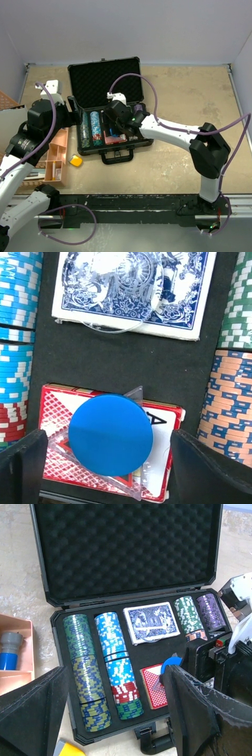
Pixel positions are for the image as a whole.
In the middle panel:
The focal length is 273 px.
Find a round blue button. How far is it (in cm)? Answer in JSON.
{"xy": [110, 434], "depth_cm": 15.7}
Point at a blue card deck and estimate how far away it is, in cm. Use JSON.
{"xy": [132, 290], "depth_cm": 15.6}
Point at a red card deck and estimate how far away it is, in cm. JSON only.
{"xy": [57, 415], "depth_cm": 17.7}
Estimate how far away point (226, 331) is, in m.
0.155
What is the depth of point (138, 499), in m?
0.173
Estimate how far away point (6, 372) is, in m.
0.170
